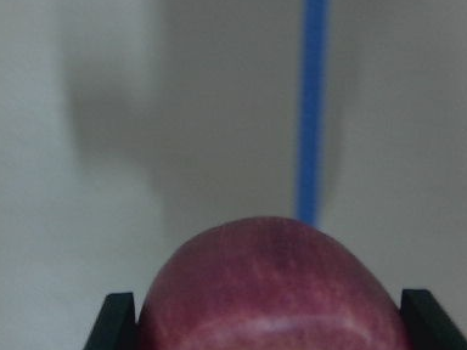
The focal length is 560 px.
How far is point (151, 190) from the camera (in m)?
0.29
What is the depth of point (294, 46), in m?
0.28
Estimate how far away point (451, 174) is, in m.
0.29
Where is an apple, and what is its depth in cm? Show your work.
Location: (263, 310)
Opposite edges: (141, 309), (397, 309)
Span in pixels = 397 - 141 = 256 px
Physical span: about 6.5 cm
Depth = focal length * physical span / span in pixels = 560 * 6.5 / 256 = 14.2 cm
